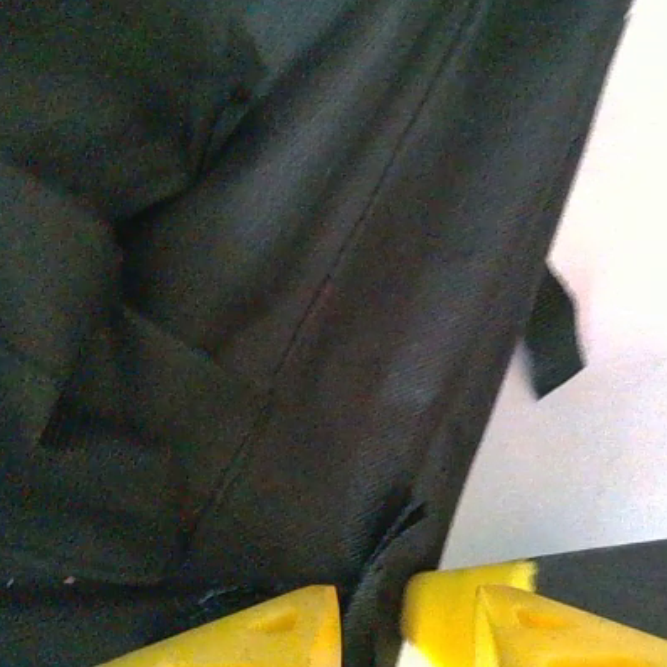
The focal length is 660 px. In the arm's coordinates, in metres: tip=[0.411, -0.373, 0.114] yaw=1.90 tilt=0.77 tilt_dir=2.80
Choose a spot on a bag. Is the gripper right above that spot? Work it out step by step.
Bag: at (205, 231)
Spot straight below the gripper: (270, 566)
Gap right in the picture ~ -0.018 m
Gap up in the picture ~ 0.069 m
Picture right, in the arm's axes = (cos(yaw), sin(yaw)) = (cos(1.90), sin(1.90)) = (-0.323, 0.946)
Picture up, in the arm's axes = (-sin(yaw), cos(yaw)) = (-0.946, -0.323)
Move = gap right * picture right + gap up * picture up = -0.018 * (-0.323, 0.946) + 0.069 * (-0.946, -0.323) = (-0.059, -0.039) m
Goal = tip + move = (0.411, -0.373) + (-0.059, -0.039) = (0.352, -0.412) m
Distance to move = sqrt((-0.059)**2 + (-0.039)**2) = 0.071 m
Lined up (within 0.02 m)? 0.071 >= 0.02, so no
